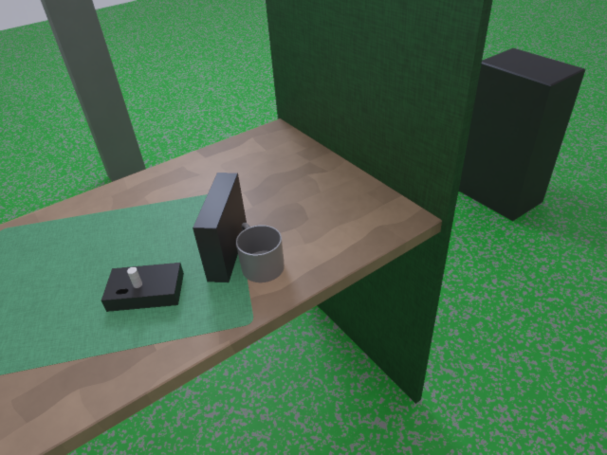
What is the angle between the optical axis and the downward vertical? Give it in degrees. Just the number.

50

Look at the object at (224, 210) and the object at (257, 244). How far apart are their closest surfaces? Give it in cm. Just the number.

0.6

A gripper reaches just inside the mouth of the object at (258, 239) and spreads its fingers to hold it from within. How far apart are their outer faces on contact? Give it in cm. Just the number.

7.1

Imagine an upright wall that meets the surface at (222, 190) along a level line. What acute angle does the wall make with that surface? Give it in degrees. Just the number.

90

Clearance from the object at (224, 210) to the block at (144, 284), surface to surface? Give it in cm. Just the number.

4.2

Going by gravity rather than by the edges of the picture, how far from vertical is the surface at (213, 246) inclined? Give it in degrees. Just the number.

0

